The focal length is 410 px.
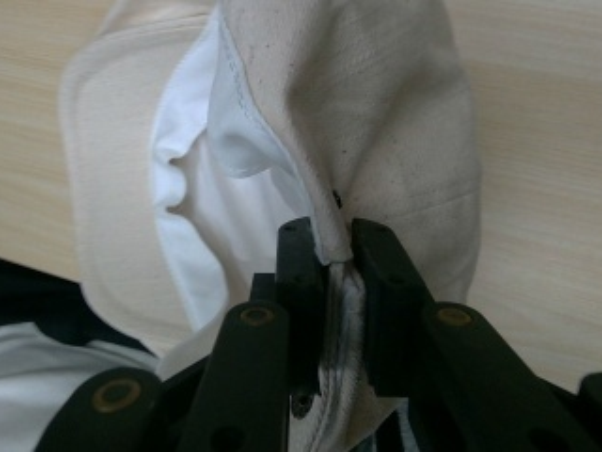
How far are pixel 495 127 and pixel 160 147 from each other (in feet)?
0.62

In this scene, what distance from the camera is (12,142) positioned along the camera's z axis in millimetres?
277

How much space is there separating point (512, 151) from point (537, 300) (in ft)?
0.27

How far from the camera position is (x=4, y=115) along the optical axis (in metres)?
0.27

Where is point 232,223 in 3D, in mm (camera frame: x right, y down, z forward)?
(-42, -2, 250)

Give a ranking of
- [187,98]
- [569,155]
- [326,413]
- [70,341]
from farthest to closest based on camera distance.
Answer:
[70,341] → [187,98] → [569,155] → [326,413]

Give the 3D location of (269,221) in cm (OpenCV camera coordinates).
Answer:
(-1.8, -0.3, 24.3)

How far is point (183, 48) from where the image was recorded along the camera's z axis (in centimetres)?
23.2

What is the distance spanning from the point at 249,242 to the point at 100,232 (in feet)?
0.36

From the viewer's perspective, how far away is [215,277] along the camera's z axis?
0.26 metres

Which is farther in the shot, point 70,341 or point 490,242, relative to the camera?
point 70,341

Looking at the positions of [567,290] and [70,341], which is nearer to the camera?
[567,290]

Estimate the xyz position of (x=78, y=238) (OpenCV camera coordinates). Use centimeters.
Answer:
(-15.6, 0.9, 28.3)

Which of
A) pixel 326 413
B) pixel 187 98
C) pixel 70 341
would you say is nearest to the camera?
pixel 326 413

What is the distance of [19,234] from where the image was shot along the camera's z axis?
11.67 inches

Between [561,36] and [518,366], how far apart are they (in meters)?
0.19

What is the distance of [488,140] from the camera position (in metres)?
0.21

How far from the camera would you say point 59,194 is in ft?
0.92

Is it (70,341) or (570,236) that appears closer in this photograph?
(570,236)

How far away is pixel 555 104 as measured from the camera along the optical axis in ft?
0.65

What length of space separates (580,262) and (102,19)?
30.1 centimetres

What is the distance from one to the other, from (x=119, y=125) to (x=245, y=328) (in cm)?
22.8

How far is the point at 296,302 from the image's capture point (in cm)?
7.9
